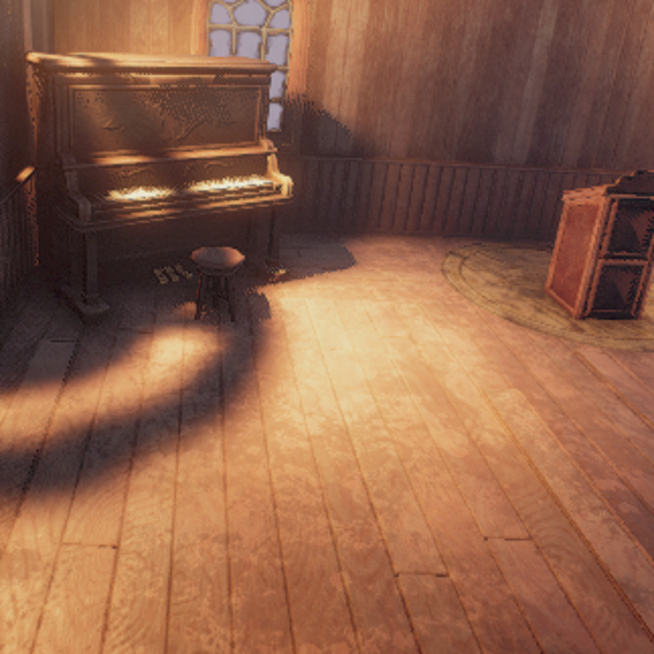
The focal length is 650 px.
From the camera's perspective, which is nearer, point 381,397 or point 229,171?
point 381,397

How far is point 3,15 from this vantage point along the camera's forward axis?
4.20 metres

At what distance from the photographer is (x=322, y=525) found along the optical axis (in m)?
3.34

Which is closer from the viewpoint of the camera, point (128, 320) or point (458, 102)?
point (128, 320)

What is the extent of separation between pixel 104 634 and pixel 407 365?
2.72 meters

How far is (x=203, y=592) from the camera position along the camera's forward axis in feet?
9.57

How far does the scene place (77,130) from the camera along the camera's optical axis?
14.8ft

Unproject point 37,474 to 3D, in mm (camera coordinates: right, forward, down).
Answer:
(-1487, 3357, 730)

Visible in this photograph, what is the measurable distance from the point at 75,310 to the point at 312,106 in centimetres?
331

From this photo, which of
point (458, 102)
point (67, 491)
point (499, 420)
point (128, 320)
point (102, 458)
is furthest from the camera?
point (458, 102)

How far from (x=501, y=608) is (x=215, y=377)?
6.96 ft

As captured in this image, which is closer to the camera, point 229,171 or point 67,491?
point 67,491

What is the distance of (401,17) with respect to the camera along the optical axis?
6.28 m

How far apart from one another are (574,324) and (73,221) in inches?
162

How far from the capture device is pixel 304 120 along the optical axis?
6605mm

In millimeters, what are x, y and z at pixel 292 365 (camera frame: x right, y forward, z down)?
(-257, 4596, 234)

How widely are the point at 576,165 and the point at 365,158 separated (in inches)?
96.6

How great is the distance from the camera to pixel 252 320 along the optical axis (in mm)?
5105

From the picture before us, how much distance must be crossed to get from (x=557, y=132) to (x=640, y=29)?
1.34 m

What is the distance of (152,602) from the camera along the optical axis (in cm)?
284

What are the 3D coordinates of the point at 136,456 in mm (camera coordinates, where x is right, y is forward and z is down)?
(-1040, 3579, 671)

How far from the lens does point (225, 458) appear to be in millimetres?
3664

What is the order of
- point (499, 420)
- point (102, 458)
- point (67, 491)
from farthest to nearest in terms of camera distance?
point (499, 420), point (102, 458), point (67, 491)
